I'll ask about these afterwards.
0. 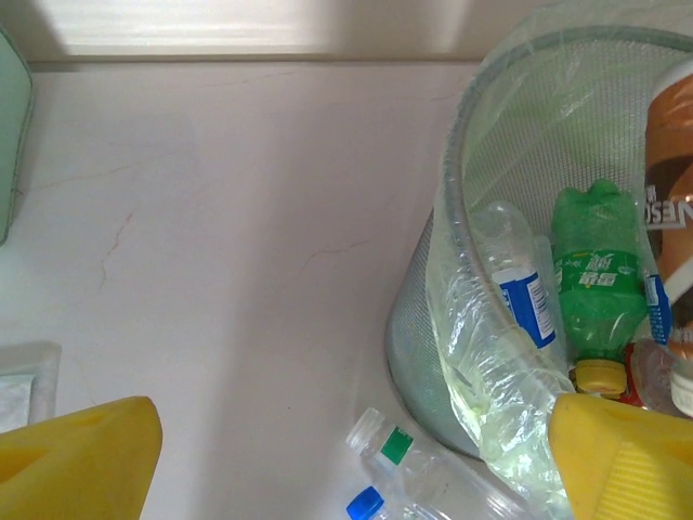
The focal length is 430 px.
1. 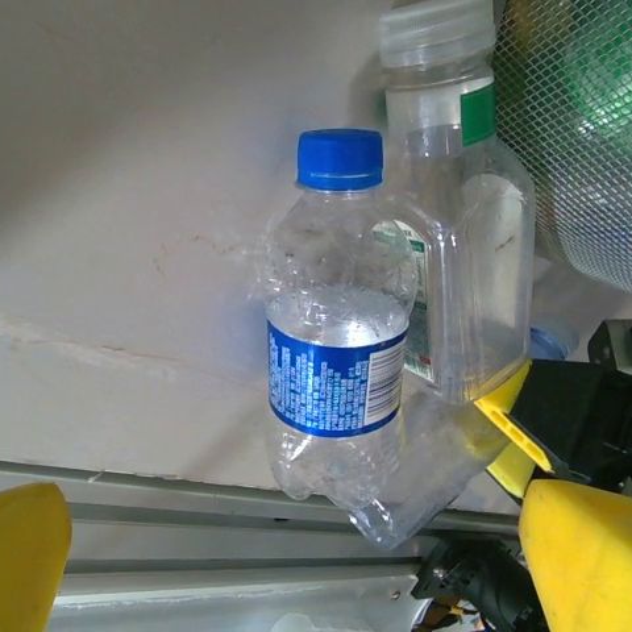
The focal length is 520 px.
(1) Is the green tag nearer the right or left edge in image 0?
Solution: right
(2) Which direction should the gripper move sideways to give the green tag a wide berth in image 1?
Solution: left
